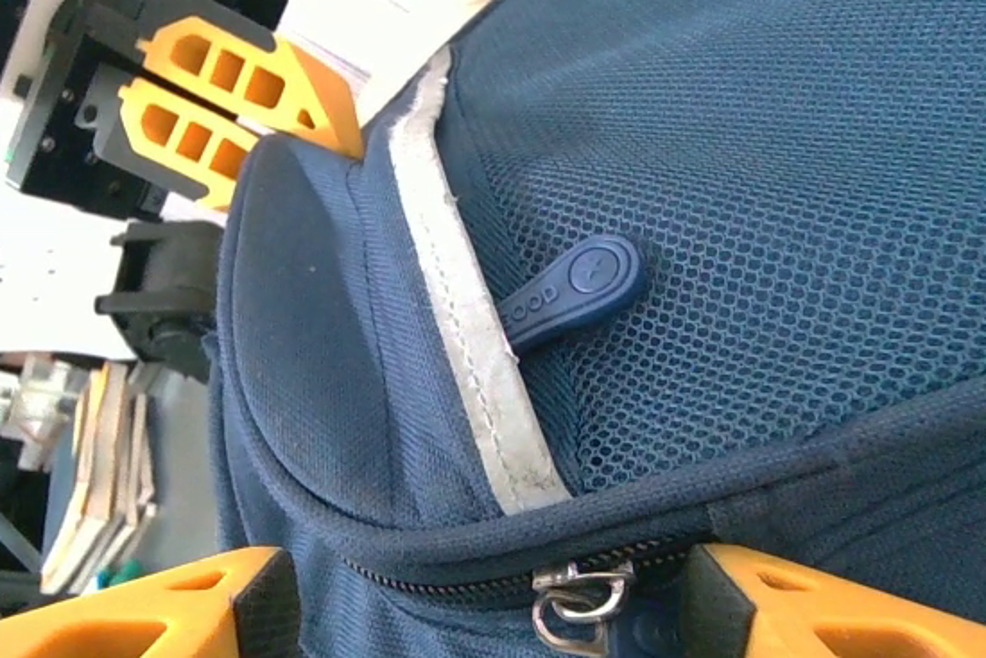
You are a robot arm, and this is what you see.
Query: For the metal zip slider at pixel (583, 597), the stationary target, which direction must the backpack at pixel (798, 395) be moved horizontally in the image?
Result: left
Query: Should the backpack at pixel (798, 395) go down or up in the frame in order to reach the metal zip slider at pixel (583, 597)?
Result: down
